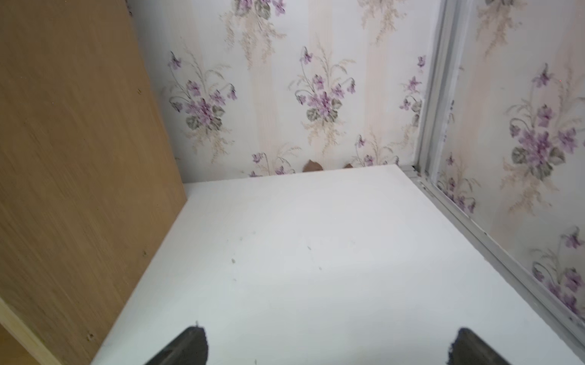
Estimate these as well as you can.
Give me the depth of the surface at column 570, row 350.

about 18.4 cm

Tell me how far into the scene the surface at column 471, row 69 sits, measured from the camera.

about 41.1 cm

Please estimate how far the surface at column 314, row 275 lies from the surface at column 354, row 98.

about 33.5 cm

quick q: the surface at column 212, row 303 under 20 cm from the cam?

nope

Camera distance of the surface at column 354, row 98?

about 48.6 cm

